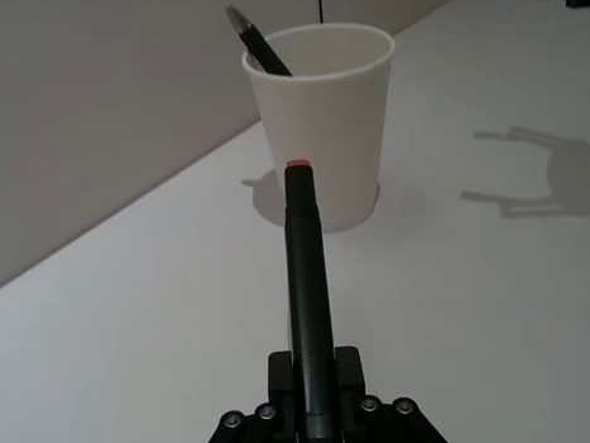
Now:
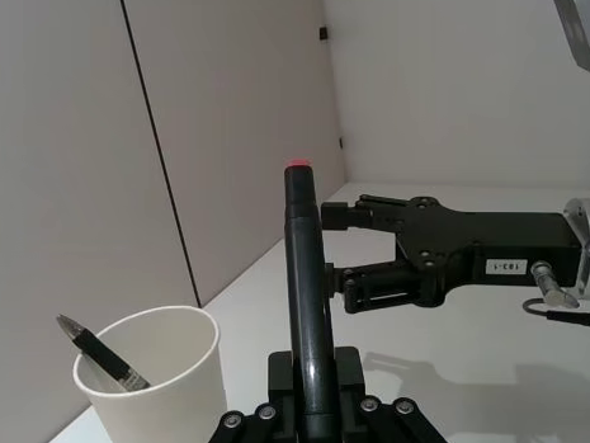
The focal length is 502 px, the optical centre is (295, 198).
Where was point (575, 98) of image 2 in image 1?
out of view
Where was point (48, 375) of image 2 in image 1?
[192, 100]
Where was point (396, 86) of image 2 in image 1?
out of view
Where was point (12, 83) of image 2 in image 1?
out of view
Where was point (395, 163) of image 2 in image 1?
out of view
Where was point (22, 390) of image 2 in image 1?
[170, 107]
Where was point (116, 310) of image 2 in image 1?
hidden
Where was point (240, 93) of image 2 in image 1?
out of view
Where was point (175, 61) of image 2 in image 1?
out of view
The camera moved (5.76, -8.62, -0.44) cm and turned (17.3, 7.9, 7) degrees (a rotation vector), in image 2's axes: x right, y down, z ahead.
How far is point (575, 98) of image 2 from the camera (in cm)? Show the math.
In image 1: out of view, so can't triangulate
Estimated depth: about 64.7 cm
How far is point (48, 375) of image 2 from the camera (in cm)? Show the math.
In image 1: (192, 100)
Lens distortion: small
With the camera's turn undone = (192, 100) rotated by (-17.3, -7.9, -7) degrees = (116, 270)
Disparity in y = 270 - 375 = -105 px
Pixels from centre = 270 - 198 = 72 px
Depth = (focal length * move down - pixels from centre * move ahead) / disparity = (502 * (-8.62) - 72 * (-0.44)) / (-105) = (-4327.24 - (-31.68)) / (-105) = -4295.56 / (-105) = 40.9 cm
